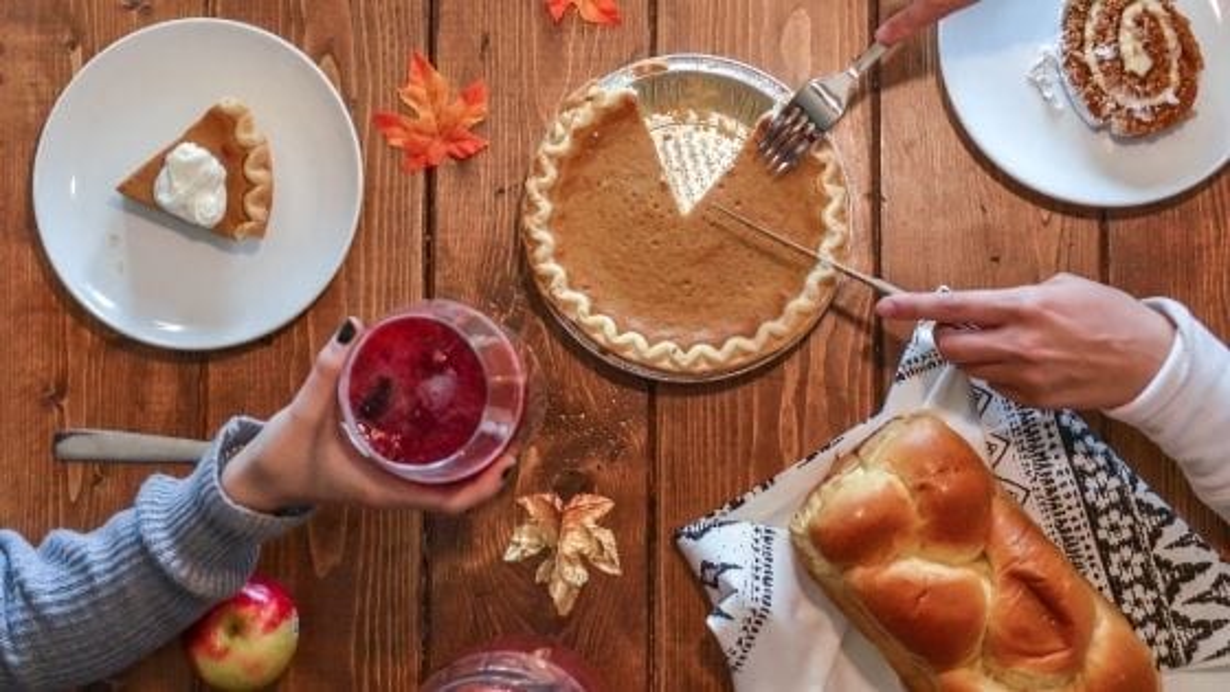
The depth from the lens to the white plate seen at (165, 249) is 5.0 ft.
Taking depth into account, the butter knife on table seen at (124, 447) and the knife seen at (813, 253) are 1.6 ft apart.
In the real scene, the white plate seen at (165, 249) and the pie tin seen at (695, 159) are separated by 1.2 ft, point to point.
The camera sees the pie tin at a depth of 5.1 ft.
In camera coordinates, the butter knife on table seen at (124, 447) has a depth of 5.0 ft.
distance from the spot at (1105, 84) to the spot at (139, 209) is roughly 2.2 ft
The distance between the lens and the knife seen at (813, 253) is 5.0 ft.
